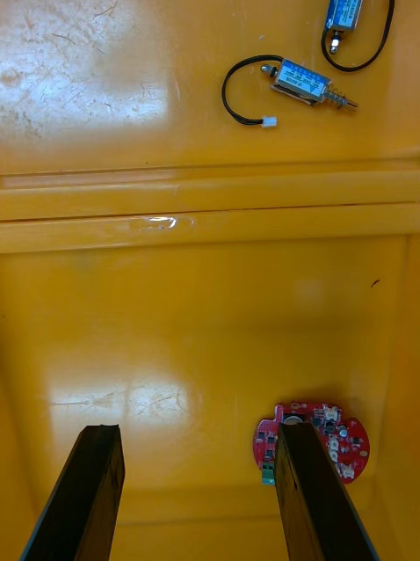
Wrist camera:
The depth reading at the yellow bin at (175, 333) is 10 in.
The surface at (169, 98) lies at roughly 8 in from the camera.
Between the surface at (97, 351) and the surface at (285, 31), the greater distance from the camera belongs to the surface at (97, 351).
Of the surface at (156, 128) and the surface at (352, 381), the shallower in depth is the surface at (156, 128).
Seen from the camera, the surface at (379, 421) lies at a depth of 11 in.
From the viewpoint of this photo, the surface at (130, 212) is 6 in away.
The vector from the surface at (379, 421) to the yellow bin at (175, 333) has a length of 7 in.
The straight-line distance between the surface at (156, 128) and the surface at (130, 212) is 3 in.
